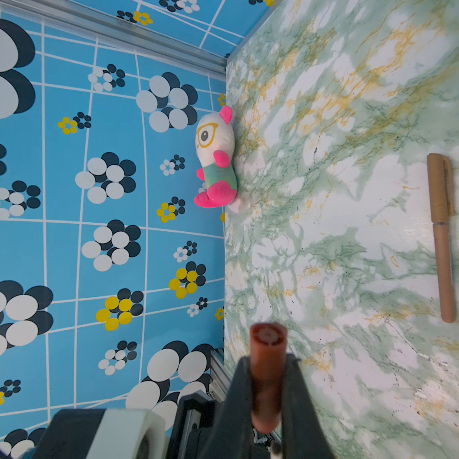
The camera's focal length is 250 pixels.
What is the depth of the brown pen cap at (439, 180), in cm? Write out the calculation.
Actual span ≈ 5.6 cm
Opposite edges: (438, 154), (443, 222)
Span in the image = sqrt((443 - 438)^2 + (222 - 154)^2) = 68 px
Distance = focal length * actual span / span in the image = 250 * 5.6 / 68 = 20.6 cm
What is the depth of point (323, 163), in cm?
35.2
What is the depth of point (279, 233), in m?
0.440
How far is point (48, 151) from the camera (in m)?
0.513
